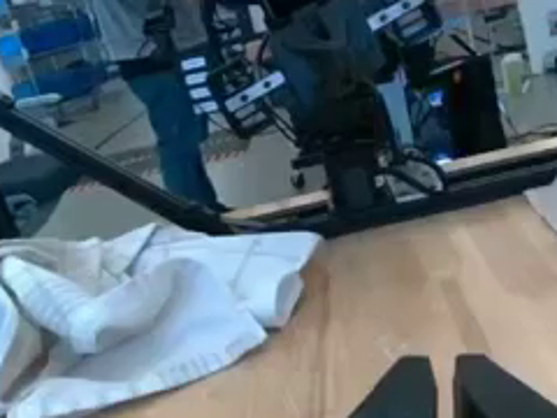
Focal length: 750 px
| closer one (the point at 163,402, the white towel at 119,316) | the point at 163,402 |
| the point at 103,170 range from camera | 0.79 meters |
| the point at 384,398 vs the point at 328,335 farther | the point at 328,335 |
